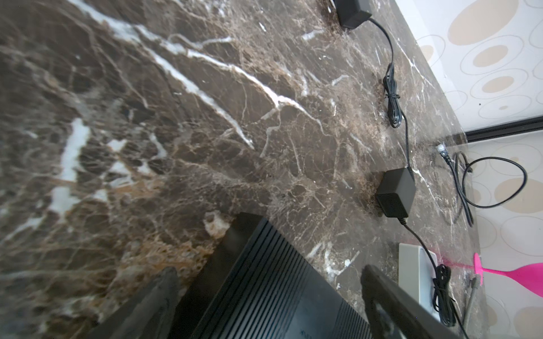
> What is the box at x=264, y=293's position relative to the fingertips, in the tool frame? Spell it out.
Left: one millimetre, then down: ten millimetres, then back: one millimetre.
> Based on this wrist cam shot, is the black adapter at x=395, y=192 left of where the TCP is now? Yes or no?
No.
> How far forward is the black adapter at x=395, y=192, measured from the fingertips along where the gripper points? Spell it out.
One hundred seventeen millimetres.
